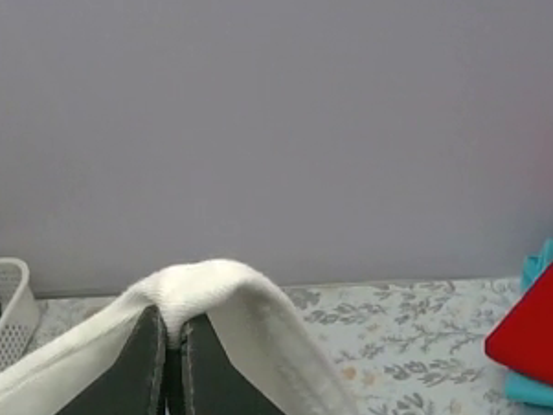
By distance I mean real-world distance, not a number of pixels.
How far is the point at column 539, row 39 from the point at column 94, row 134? Best guess: 52.0 cm.
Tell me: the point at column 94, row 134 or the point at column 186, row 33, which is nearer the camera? The point at column 186, row 33, I think.
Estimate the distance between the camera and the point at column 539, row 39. The depth is 71.4 cm.
